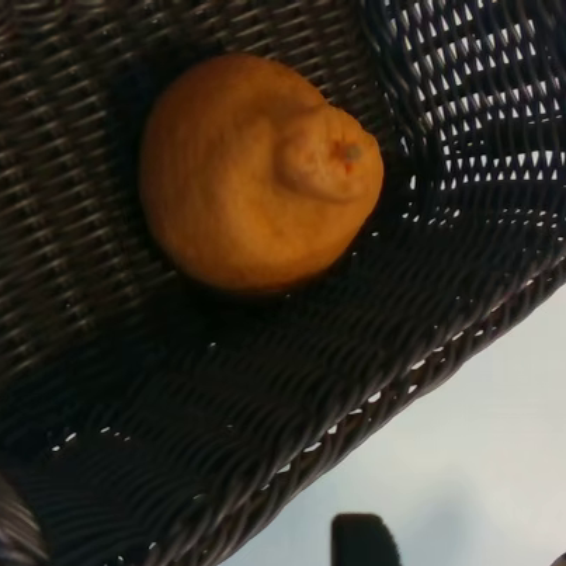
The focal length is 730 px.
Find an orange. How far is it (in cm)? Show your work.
Position in the image: (254, 174)
Edge pixels: (156, 104), (342, 254)
Apparent span = sqrt((342 - 156)^2 + (254 - 104)^2) = 239 px
Actual span ≈ 10.0 cm
Distance = focal length * actual span / apparent span = 730 * 10.0 / 239 = 30.5 cm
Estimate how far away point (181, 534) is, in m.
0.22
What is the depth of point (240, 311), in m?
0.34
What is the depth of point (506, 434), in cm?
48.5
